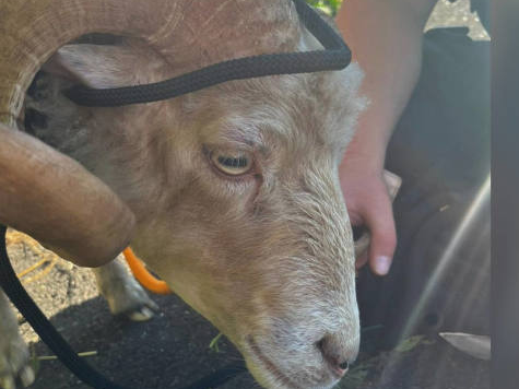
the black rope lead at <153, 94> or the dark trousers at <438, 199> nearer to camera black rope lead
